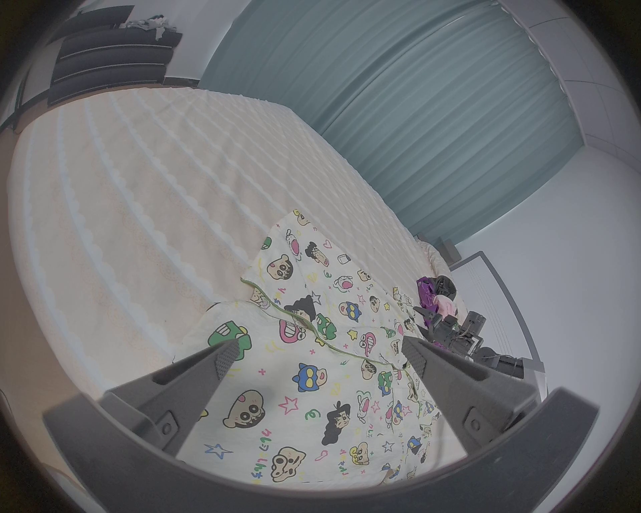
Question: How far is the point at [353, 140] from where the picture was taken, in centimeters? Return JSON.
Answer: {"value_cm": 128.9}

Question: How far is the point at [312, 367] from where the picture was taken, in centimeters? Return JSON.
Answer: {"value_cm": 21.4}

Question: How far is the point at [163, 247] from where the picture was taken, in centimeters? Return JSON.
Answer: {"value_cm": 16.8}

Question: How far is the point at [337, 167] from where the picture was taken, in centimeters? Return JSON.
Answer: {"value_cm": 86.3}

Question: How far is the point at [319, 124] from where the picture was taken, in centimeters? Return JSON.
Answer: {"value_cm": 126.6}

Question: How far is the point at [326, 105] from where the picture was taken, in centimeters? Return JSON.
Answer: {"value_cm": 115.6}

